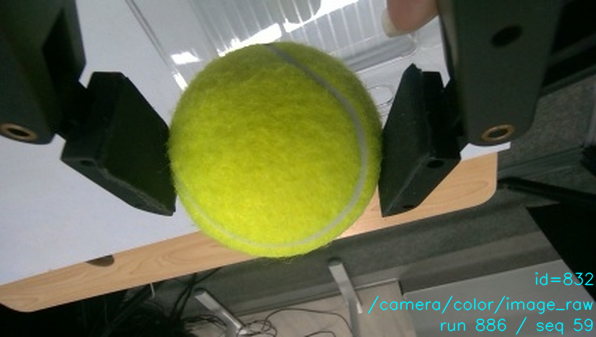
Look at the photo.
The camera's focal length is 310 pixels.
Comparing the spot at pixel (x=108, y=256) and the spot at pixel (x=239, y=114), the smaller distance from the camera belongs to the spot at pixel (x=239, y=114).
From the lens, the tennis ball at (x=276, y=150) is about 3.3 in away.
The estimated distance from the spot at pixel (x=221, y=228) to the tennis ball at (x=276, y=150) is 1.3 in.
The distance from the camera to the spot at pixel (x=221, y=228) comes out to 3.7 in.
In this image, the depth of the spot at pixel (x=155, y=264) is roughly 18.1 in.
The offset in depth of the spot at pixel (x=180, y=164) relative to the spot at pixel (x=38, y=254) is -12.6 in.
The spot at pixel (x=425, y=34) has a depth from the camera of 9.2 in.
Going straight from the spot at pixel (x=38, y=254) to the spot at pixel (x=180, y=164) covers 18.4 in.
